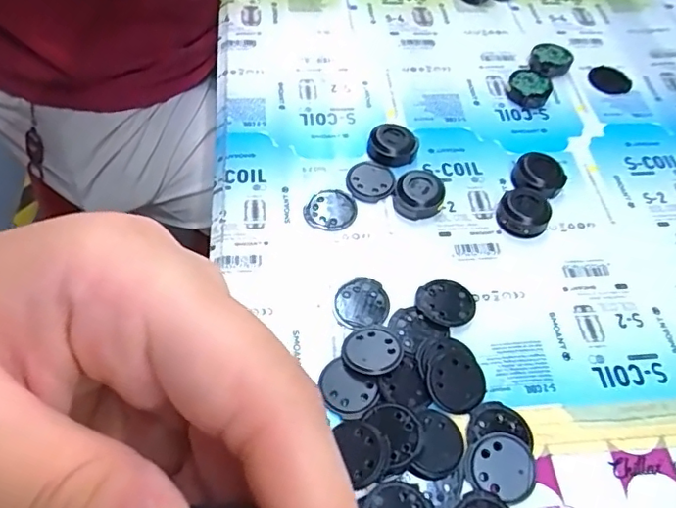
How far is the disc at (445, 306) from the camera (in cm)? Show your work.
Edge pixels: (415, 303), (475, 303)
Actual size ≈ 3.2 cm
Size in the image = 475 − 415 = 60 px
Focal length ≈ 560 px
Depth = focal length × actual size ÷ size in the image = 560 × 3.2 ÷ 60 = 29.9 cm
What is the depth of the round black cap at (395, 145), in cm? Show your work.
Edge pixels: (367, 145), (418, 145)
Actual size ≈ 3.3 cm
Size in the image = 418 − 367 = 51 px
Depth = focal length × actual size ÷ size in the image = 560 × 3.3 ÷ 51 = 36.2 cm
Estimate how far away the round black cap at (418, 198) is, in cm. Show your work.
Edge pixels: (393, 194), (445, 194)
Actual size ≈ 3.1 cm
Size in the image = 445 − 393 = 52 px
Depth = focal length × actual size ÷ size in the image = 560 × 3.1 ÷ 52 = 33.4 cm
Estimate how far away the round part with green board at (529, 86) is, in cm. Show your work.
Edge pixels: (507, 89), (552, 89)
Actual size ≈ 3.2 cm
Size in the image = 552 − 507 = 45 px
Depth = focal length × actual size ÷ size in the image = 560 × 3.2 ÷ 45 = 39.8 cm
